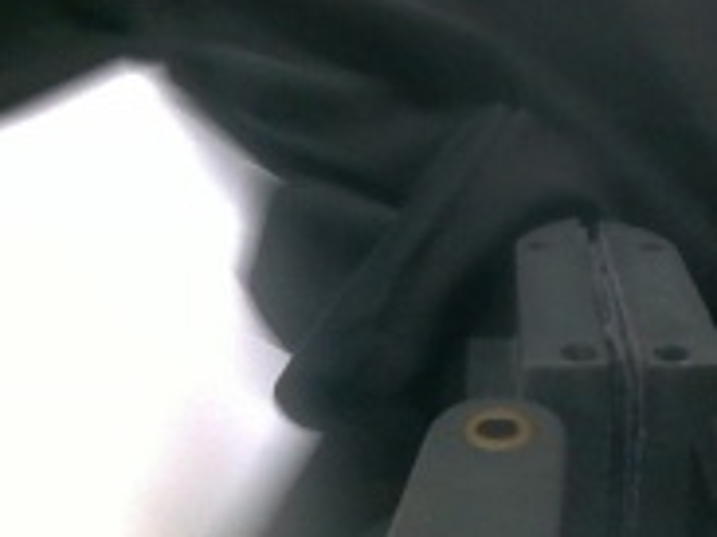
- From the point at column 276, row 331, how far is the point at column 252, row 68?
A. 21 mm
B. 11 mm
C. 38 mm
D. 72 mm
- D. 72 mm
- 400 mm — is the point at column 432, row 92 closer than that to the camera?
A. No
B. Yes
- B. Yes
- Is it the case that the point at column 248, row 331 is closer to the camera than the point at column 146, row 146?
A. Yes
B. No
- A. Yes
- How far does the point at column 276, row 331 lie from the point of view of this shot?
A. 96 mm
B. 183 mm
- B. 183 mm
- Give me the range from the camera to the point at column 252, row 68.
A. 106 mm
B. 217 mm
- B. 217 mm
- how far away is the point at column 389, row 374 from the point at column 146, row 146
A. 113 mm
B. 52 mm
- A. 113 mm
